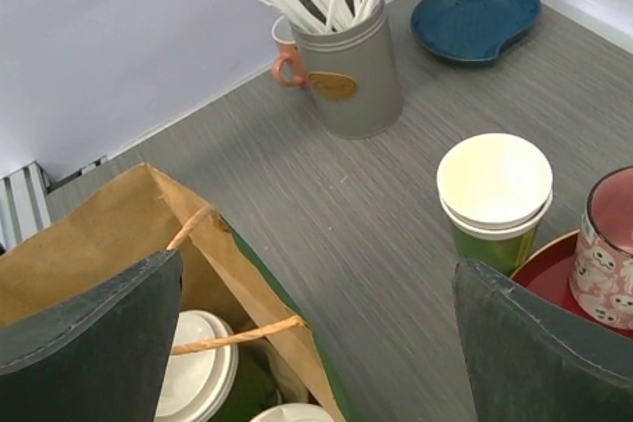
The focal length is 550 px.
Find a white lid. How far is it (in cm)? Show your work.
Pixel: (494, 176)
Edge pixels: (437, 181), (551, 181)
Apparent size = 551 − 437 = 114 px
True size ≈ 8.6 cm
Distance = focal length × true size ÷ apparent size = 550 × 8.6 ÷ 114 = 41.5 cm
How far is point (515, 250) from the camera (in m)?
0.45
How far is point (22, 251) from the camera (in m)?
0.31
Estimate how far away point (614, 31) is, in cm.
67.4
